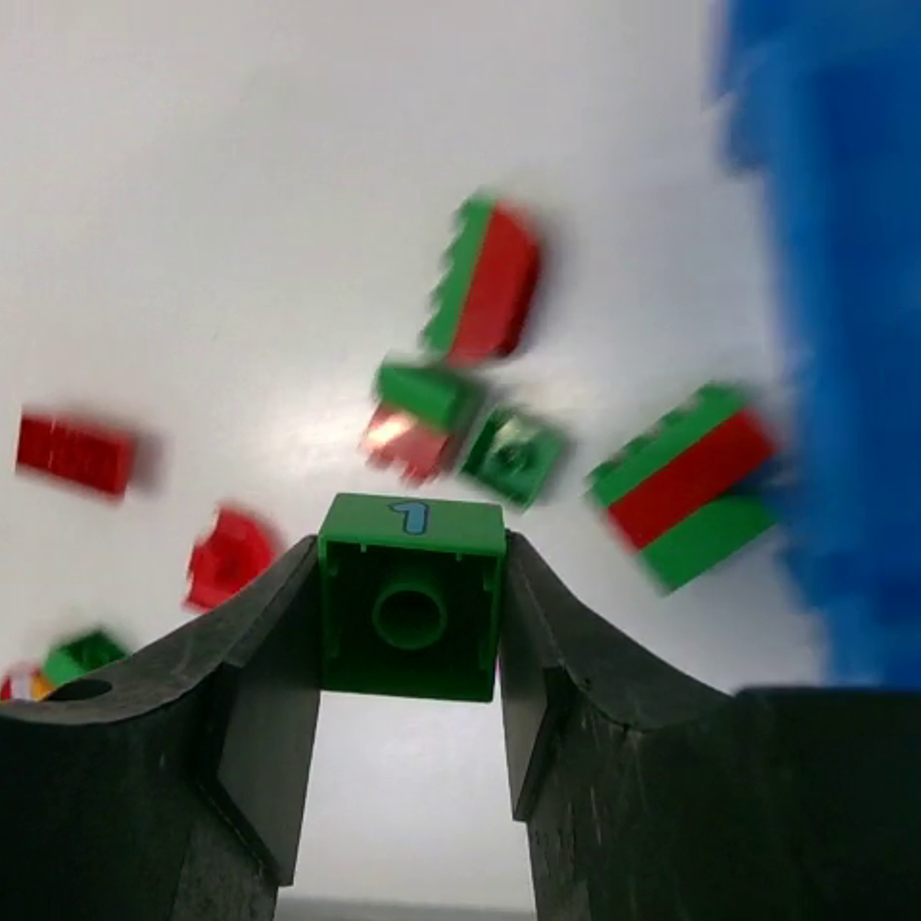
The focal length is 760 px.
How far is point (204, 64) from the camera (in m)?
0.347
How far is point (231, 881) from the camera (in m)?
0.079
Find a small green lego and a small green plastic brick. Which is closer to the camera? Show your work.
Small green lego: pixel (85, 653), depth ~ 37.4 cm
Small green plastic brick: pixel (413, 570), depth ~ 13.3 cm
Depths: 13.3 < 37.4
Closer to the camera: small green plastic brick
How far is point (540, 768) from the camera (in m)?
0.079
